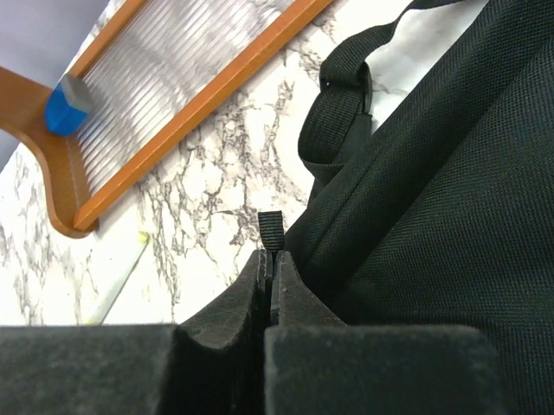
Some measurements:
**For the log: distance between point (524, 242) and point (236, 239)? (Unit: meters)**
0.173 m.

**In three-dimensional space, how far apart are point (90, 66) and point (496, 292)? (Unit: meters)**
0.433 m.

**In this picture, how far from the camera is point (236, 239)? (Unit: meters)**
0.262 m.

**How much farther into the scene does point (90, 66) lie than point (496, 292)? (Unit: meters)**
0.263 m.

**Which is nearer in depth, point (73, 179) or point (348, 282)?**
Point (348, 282).

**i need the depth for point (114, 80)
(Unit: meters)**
0.386 m.

